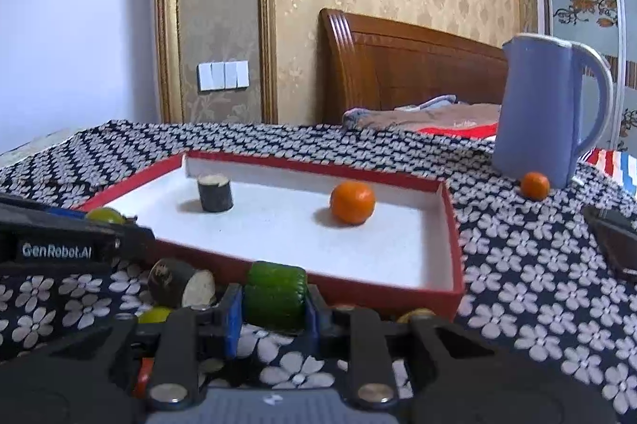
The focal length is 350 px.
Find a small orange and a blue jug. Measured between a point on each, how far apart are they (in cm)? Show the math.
Small orange: at (352, 199), depth ≈ 31.8 cm
Blue jug: at (541, 110), depth ≈ 40.2 cm
Difference in the image plane ≈ 36.0 cm
Depth difference = 40.2 − 31.8 = 8.4 cm
Distance = √(difference in the image plane² + depth difference²) = √(36.0² + 8.4²) = 37.0 cm
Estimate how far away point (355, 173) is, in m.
0.38
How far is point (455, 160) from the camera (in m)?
0.53
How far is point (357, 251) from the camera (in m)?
0.29
